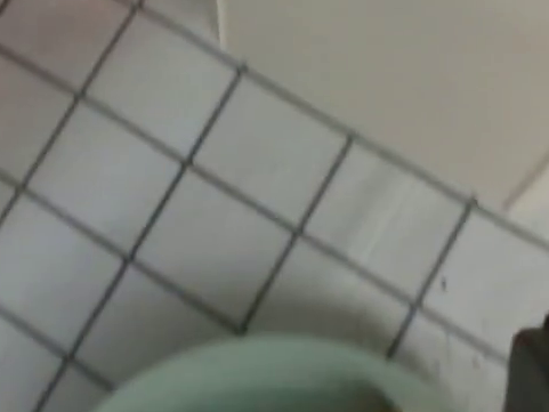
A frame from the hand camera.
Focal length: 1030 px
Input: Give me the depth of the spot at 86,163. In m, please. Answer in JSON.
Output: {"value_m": 0.380}
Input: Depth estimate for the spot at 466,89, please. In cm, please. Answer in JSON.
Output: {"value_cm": 27.6}
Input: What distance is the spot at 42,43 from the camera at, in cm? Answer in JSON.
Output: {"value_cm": 39.2}
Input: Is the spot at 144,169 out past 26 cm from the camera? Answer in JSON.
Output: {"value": true}
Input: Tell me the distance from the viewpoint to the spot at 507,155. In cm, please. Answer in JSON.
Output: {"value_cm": 30.1}
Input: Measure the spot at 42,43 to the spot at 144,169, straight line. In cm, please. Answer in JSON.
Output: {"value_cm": 6.5}
